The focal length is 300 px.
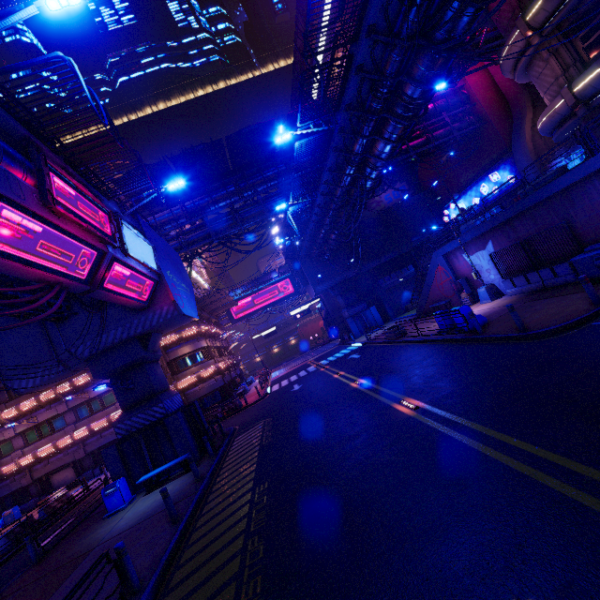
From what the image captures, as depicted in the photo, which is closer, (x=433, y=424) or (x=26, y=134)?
(x=433, y=424)

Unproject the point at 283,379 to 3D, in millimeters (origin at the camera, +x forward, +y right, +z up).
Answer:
(34375, -1880, -9077)

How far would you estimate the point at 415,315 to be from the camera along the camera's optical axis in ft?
102

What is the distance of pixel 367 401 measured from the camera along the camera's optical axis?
12383 millimetres

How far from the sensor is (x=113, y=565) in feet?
20.8

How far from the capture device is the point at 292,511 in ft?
23.6

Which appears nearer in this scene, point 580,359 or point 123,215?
point 580,359

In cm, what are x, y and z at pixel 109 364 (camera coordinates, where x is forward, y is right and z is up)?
(1614, -1026, -346)

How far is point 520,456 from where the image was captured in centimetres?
539

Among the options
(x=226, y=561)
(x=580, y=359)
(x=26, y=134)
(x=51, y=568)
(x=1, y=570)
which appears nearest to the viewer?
(x=226, y=561)

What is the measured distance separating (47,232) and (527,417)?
42.2 feet

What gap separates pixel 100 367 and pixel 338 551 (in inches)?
619

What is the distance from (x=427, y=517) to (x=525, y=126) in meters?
33.8

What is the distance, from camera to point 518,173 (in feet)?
92.1

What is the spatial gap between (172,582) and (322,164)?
20044 millimetres

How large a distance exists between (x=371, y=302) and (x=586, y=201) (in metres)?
27.0

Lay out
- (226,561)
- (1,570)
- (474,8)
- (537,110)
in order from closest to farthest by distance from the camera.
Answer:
1. (226,561)
2. (474,8)
3. (1,570)
4. (537,110)

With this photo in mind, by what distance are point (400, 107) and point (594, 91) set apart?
10.3 m

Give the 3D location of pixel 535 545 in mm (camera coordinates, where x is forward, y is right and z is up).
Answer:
(3803, 2989, -3108)

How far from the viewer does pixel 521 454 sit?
543 centimetres

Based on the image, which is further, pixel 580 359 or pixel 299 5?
pixel 299 5

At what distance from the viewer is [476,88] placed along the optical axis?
29500mm

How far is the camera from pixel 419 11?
9875mm
